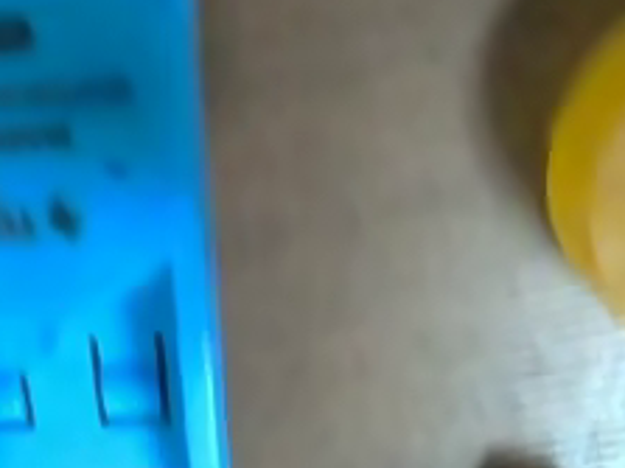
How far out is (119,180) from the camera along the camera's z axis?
11.5 cm

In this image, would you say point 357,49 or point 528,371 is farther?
point 528,371

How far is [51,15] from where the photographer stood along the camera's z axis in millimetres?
107

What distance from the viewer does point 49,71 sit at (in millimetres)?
109

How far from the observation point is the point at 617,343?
6.36 inches

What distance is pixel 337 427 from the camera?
0.530 feet

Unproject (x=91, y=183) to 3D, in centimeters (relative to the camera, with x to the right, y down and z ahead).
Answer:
(-2.9, -0.7, 11.5)

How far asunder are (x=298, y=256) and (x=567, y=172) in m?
0.042

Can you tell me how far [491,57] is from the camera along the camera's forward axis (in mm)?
143

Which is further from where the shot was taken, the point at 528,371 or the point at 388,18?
the point at 528,371

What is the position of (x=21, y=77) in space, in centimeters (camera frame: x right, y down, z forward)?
(-3.6, -2.0, 10.9)

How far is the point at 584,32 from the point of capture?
0.144 meters

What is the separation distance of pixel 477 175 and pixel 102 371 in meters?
0.067

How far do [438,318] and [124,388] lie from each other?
5.3 cm

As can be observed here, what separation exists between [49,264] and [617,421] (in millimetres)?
103

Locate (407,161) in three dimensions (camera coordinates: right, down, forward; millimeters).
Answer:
(14, -11, 147)

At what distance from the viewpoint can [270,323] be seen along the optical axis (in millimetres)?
154

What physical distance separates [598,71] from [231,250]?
0.195 ft

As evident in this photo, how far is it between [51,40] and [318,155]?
5.0 cm

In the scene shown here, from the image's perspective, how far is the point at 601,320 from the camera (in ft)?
0.524
